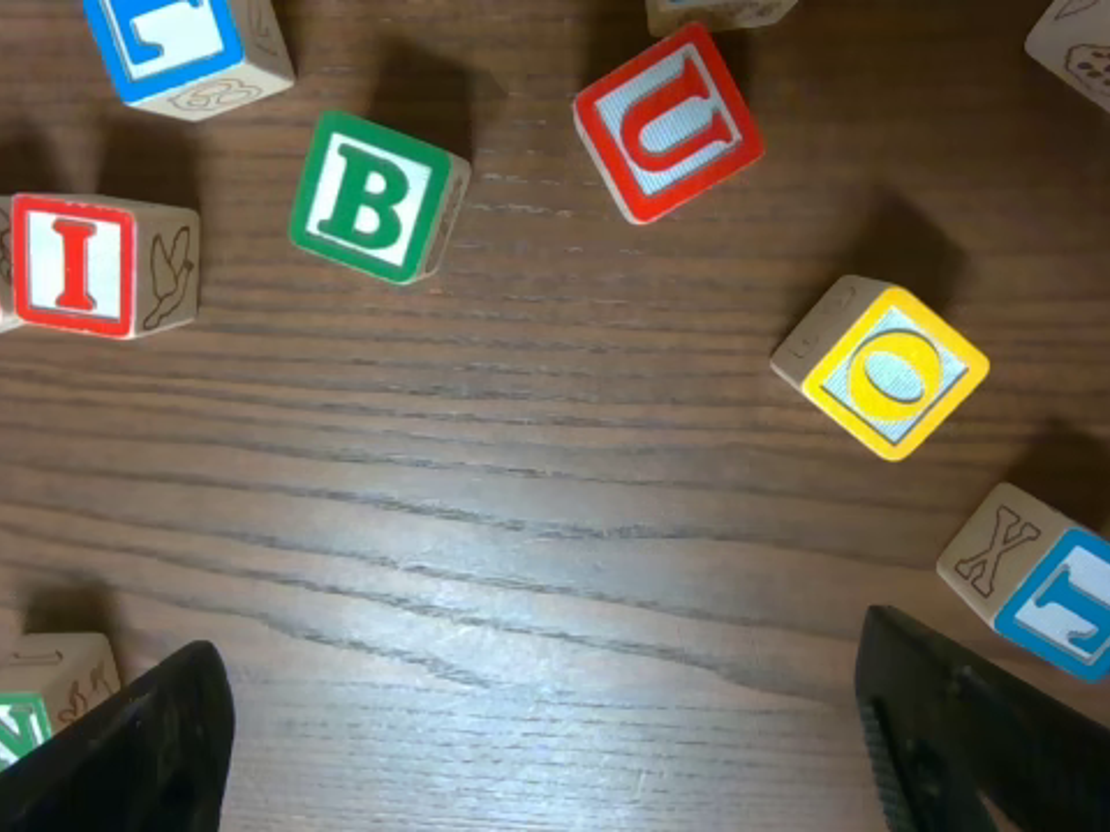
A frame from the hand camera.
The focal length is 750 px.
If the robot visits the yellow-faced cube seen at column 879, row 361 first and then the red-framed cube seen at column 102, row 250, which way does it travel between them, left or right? Left
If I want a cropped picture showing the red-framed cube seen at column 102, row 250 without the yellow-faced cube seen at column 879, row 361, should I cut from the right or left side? Right
